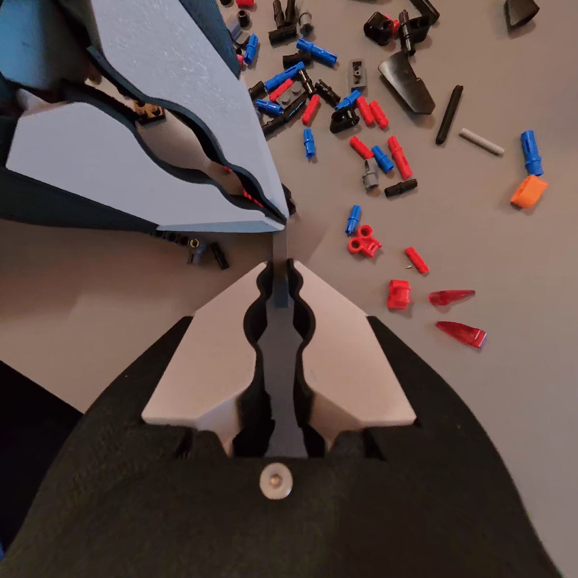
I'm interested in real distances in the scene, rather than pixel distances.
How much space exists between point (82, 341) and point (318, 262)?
14.8 centimetres

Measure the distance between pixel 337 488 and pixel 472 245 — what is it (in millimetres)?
147

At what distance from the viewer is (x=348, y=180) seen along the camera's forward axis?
6.17 inches

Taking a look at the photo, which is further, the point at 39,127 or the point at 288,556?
the point at 39,127

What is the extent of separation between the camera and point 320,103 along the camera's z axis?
15.9cm

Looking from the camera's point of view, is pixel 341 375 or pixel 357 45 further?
pixel 357 45

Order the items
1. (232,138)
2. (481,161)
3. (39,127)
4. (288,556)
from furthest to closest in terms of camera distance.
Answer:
(481,161) → (232,138) → (39,127) → (288,556)

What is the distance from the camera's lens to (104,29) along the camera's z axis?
0.221 ft

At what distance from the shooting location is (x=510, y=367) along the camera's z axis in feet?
0.480

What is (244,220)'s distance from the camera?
11.7 cm

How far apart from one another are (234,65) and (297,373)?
0.096m

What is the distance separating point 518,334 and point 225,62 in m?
0.178

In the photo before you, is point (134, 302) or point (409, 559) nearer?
point (409, 559)

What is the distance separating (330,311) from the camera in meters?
0.097

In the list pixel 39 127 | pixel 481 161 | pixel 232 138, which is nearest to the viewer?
pixel 39 127

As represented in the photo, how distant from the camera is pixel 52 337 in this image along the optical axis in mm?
163

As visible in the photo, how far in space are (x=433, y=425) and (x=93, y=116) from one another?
0.116 m

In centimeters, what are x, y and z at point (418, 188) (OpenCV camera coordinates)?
(7.0, -5.4, 15.4)

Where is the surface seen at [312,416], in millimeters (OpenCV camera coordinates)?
(6, 33, 73)

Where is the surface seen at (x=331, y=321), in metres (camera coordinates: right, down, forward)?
(0.014, 0.011, 0.093)

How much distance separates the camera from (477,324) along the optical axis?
0.149 m

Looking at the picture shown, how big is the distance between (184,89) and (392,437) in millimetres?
110

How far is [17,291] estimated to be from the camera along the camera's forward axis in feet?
0.544
